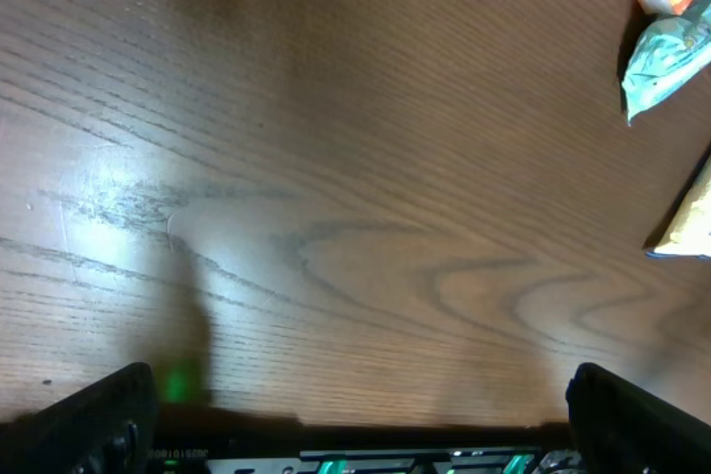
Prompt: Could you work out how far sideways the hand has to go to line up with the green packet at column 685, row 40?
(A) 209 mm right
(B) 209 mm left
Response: (A)

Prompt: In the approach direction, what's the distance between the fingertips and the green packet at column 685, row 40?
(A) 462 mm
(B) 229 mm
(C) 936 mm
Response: (B)

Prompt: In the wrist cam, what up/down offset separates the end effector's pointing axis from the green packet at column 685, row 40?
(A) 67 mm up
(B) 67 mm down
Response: (A)

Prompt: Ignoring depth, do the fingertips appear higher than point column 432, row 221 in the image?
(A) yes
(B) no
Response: (B)

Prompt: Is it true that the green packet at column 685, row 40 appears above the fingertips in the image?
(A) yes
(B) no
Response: (A)

